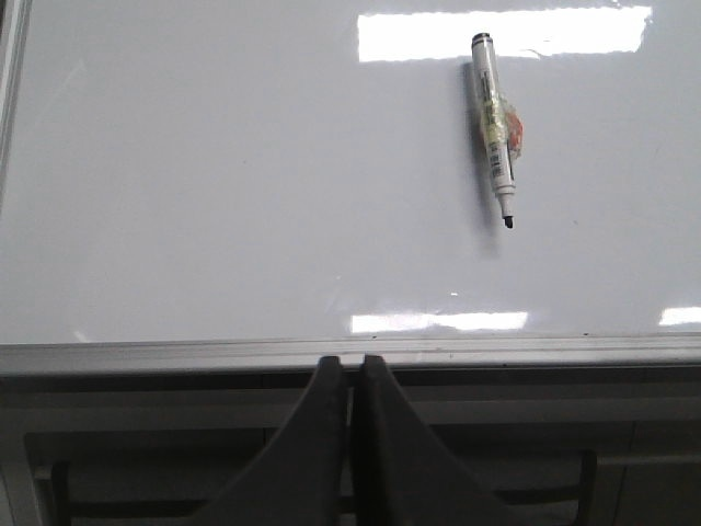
**From the camera, how far is pixel (x=272, y=175)?**
36.0cm.

**Where along the depth axis is pixel (x=606, y=269), counting from the camera?**
36.0cm.

**What's nearer the camera in this picture, pixel (x=191, y=342) or pixel (x=502, y=23)?**
Pixel (x=191, y=342).

